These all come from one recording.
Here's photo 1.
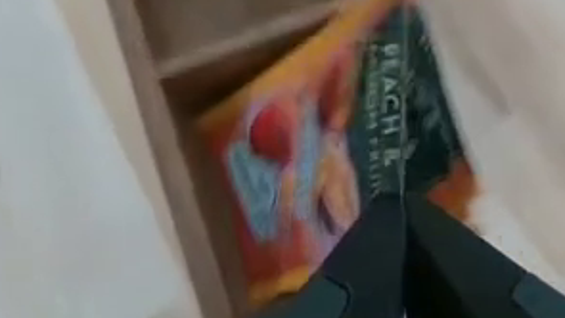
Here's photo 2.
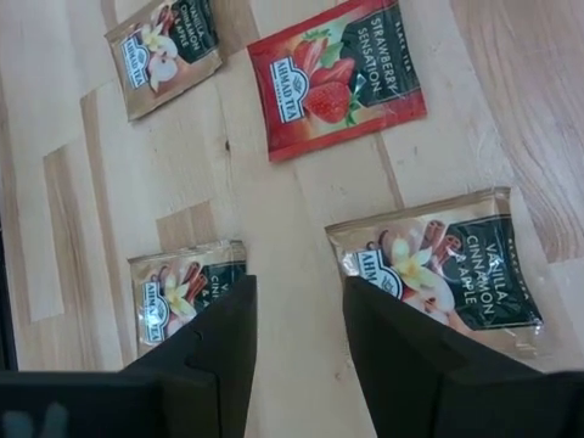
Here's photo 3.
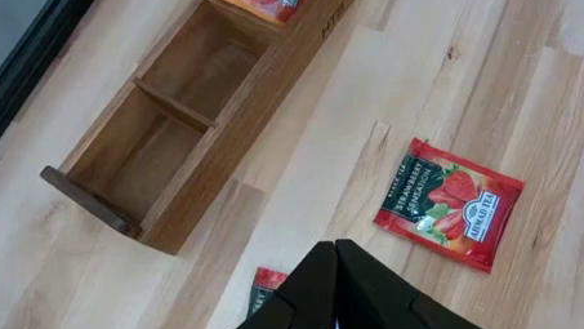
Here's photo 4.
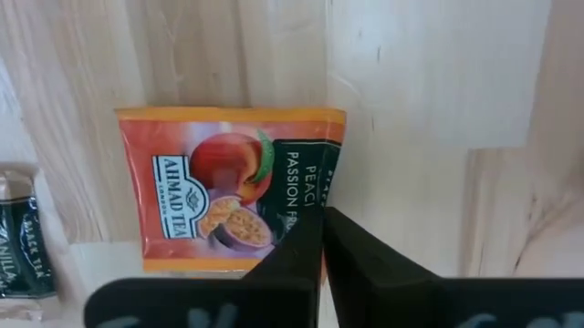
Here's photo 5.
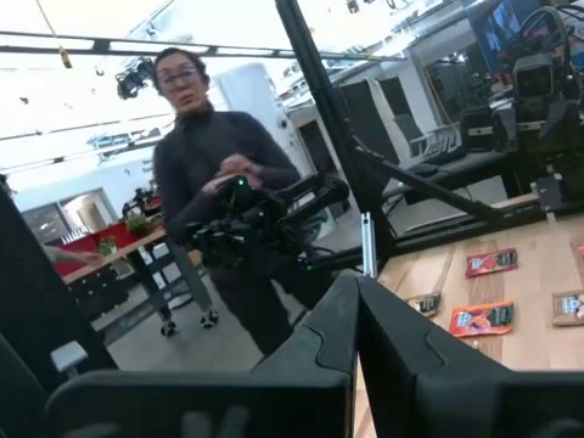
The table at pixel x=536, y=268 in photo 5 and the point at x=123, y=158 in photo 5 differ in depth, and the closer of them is the table at pixel x=536, y=268 in photo 5.
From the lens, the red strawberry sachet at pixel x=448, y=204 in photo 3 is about twenty-six centimetres away.
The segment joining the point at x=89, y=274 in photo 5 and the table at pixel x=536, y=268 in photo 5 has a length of three hundred twenty-four centimetres.
